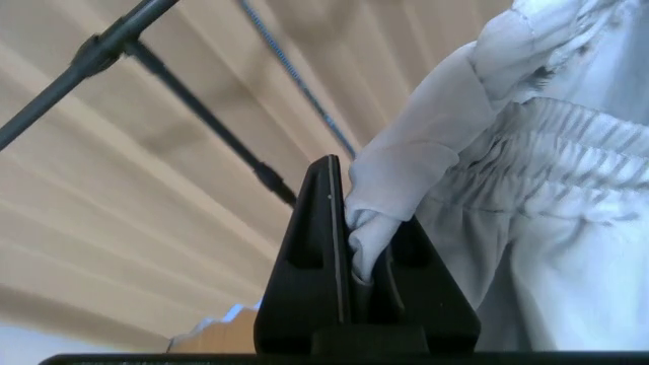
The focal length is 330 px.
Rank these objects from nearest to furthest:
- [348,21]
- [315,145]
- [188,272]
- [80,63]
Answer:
[80,63] → [348,21] → [315,145] → [188,272]

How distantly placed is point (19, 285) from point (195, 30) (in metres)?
1.08

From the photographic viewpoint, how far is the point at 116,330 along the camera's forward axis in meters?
1.37

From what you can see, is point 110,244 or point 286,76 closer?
point 286,76

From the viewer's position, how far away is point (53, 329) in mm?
1217

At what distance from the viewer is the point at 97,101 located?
2.173 feet

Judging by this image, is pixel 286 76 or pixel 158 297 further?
pixel 158 297

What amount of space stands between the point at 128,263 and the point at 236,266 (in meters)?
0.34

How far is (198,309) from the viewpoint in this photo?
137.4 cm

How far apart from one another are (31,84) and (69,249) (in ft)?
1.80

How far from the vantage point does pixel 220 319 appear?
1.47 meters

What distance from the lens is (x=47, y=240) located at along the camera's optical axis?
37.01 inches

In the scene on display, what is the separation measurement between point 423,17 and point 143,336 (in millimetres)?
1635

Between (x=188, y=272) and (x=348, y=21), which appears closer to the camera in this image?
(x=348, y=21)

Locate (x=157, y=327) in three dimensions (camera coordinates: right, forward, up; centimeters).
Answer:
(-72.3, 146.3, -65.0)

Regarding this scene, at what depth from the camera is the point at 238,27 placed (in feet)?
2.02

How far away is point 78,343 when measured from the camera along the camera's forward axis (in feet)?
4.22

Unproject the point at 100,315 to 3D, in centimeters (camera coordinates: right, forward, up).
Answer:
(-87.6, 131.3, -53.6)

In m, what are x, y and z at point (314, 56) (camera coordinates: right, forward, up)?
(-0.012, 0.681, 0.258)

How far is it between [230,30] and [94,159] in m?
0.46

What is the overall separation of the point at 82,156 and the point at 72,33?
29.1cm

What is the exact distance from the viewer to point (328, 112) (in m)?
0.76

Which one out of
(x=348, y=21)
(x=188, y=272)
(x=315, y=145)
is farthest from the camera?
(x=188, y=272)
